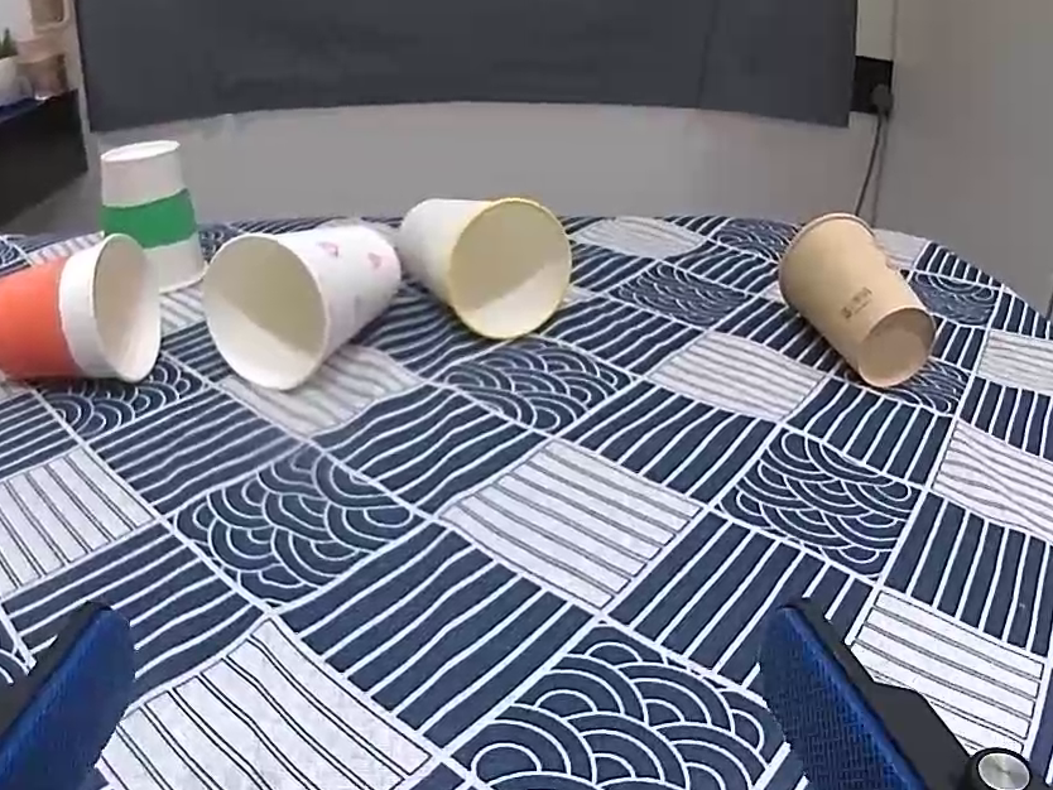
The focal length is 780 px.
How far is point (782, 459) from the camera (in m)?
0.312
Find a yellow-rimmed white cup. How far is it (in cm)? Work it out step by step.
Pixel: (491, 261)
Endpoints: (444, 304), (536, 201)
Apparent size = √((536 − 444)² + (304 − 201)²) = 138 px
Physical size ≈ 7.3 cm
Distance = focal length × physical size ÷ apparent size = 780 × 7.3 ÷ 138 = 41.3 cm
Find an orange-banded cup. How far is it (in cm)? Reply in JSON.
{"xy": [65, 328], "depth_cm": 34.1}
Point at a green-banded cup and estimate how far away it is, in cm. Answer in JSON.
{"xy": [150, 211], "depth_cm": 46.0}
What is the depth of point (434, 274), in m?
0.409
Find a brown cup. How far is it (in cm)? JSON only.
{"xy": [857, 299], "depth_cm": 35.4}
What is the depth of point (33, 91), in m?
1.006
